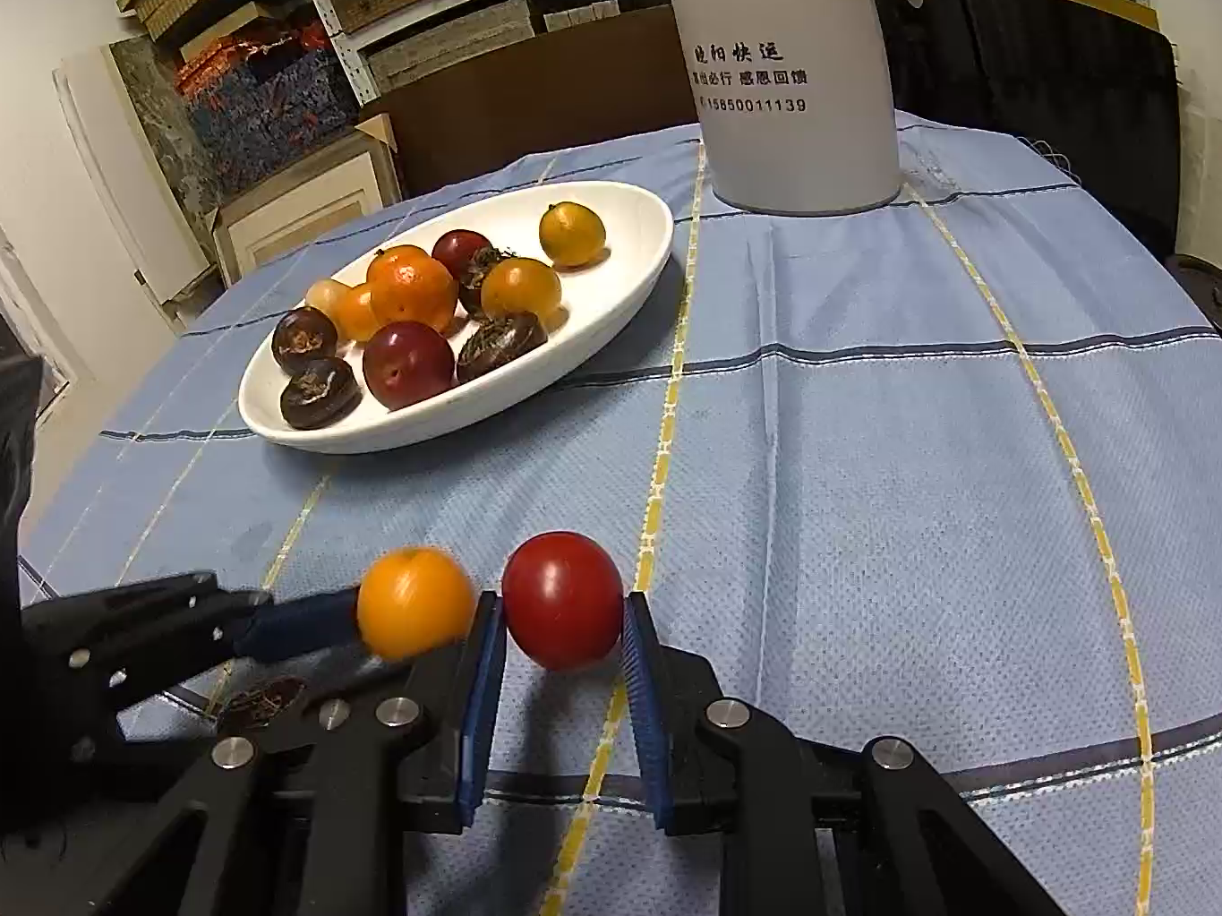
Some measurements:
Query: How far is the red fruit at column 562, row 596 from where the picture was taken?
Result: In this image, the depth of the red fruit at column 562, row 596 is roughly 11.4 cm.
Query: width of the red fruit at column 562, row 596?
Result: Side to side, the width of the red fruit at column 562, row 596 is about 2.6 cm.
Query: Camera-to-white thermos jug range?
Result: Relative to the camera, the white thermos jug sits at a depth of 21.1 cm.
